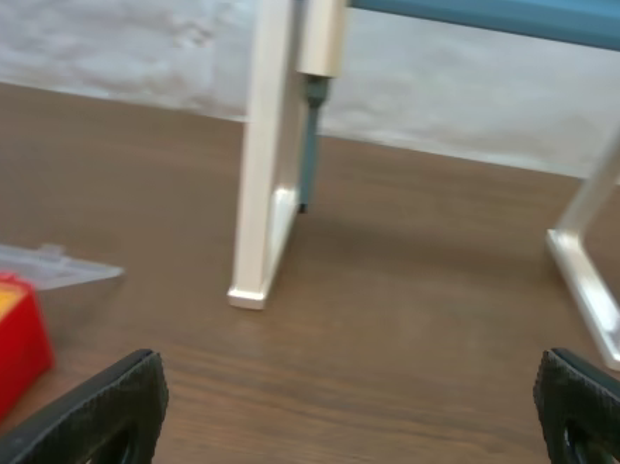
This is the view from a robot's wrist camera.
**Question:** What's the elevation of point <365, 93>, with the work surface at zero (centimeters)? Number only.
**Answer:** 6.4

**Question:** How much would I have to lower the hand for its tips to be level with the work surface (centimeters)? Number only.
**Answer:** 16.7

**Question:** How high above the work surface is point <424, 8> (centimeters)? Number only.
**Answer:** 21.0

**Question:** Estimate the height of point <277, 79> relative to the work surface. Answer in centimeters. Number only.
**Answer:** 15.8

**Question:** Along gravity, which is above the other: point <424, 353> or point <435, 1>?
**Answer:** point <435, 1>

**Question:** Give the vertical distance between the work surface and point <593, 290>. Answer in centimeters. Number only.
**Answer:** 2.0

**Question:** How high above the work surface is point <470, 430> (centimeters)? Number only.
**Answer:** 0.0

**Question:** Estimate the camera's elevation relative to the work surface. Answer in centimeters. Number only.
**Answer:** 24.7

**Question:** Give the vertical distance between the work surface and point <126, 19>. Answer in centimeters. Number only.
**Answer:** 10.8

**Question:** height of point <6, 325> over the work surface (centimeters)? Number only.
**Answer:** 5.3

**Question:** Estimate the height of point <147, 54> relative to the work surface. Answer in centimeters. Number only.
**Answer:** 6.9

